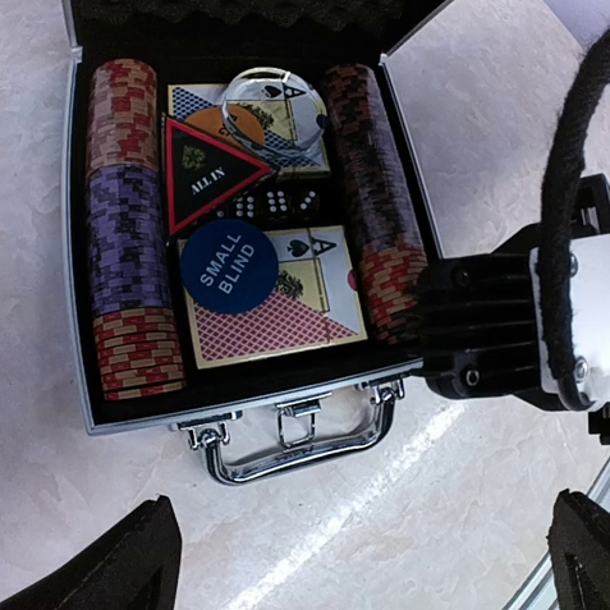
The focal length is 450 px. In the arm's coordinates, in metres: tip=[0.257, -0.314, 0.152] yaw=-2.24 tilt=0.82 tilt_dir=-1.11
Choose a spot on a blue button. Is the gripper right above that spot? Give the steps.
Blue button: pixel (229, 257)
Going straight down, the gripper lands at: (250, 472)
Offset right in the image ≈ -0.018 m
Offset up in the image ≈ 0.103 m
Image right, in the arm's axes = (cos(yaw), sin(yaw)) = (cos(-2.24), sin(-2.24)) = (-0.620, -0.784)
Image up, in the arm's axes = (-sin(yaw), cos(yaw)) = (0.784, -0.620)
Move = offset right * image right + offset up * image up = -0.018 * (-0.620, -0.784) + 0.103 * (0.784, -0.620) = (0.092, -0.050) m
Goal = tip + move = (0.257, -0.314) + (0.092, -0.050) = (0.349, -0.364) m
Distance to move = sqrt(0.092^2 + (-0.050)^2) = 0.105 m
Lined up (within 0.02 m)? 0.105 >= 0.02, so no
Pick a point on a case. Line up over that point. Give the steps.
Case: pixel (197, 40)
Going straight down, the gripper lands at: (250, 472)
Offset right in the image ≈ -0.055 m
Offset up in the image ≈ 0.233 m
Image right, in the arm's axes = (cos(yaw), sin(yaw)) = (cos(-2.24), sin(-2.24)) = (-0.620, -0.784)
Image up, in the arm's axes = (-sin(yaw), cos(yaw)) = (0.784, -0.620)
Move = offset right * image right + offset up * image up = -0.055 * (-0.620, -0.784) + 0.233 * (0.784, -0.620) = (0.217, -0.101) m
Goal = tip + move = (0.257, -0.314) + (0.217, -0.101) = (0.474, -0.415) m
Distance to move = sqrt(0.217^2 + (-0.101)^2) = 0.239 m
Lined up already (within 0.02 m)? 0.239 >= 0.02, so no
